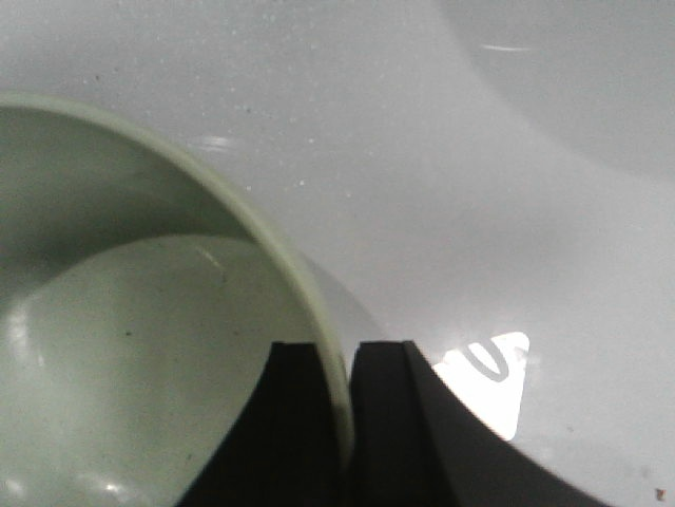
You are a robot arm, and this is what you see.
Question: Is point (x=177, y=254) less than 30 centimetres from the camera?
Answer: yep

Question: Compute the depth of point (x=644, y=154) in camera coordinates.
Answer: 14.8 centimetres

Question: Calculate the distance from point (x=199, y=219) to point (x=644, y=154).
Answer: 12.8 centimetres

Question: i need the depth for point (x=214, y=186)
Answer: 15.6 centimetres

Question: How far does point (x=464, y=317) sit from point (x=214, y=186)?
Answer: 8.5 centimetres

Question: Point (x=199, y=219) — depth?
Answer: 15.0 centimetres

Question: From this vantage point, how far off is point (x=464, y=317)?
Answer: 15.7 centimetres

